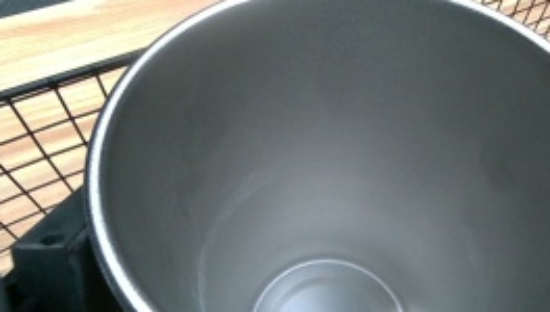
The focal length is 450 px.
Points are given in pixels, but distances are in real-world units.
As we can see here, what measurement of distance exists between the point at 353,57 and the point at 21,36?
0.803ft

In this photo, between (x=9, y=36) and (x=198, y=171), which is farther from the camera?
(x=9, y=36)

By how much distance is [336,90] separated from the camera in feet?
0.352

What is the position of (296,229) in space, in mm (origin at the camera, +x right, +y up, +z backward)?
(7, -23, -138)

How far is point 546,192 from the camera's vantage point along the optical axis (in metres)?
0.078

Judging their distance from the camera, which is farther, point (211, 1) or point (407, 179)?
point (211, 1)

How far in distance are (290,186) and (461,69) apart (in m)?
0.056

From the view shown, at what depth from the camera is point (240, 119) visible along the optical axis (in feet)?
0.345

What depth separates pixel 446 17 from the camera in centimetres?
8.7

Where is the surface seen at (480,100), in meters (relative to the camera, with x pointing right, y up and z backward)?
(0.042, 0.011, -0.091)

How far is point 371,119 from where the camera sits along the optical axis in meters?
0.111

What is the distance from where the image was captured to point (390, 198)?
12.3 cm

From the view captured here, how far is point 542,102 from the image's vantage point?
78 millimetres

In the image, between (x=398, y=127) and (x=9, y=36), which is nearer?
(x=398, y=127)

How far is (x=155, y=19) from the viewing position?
28.1 centimetres

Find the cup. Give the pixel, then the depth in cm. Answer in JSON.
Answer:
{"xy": [359, 215], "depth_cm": 13.3}

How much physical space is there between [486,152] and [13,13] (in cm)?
160.9

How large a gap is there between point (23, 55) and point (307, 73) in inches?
8.71
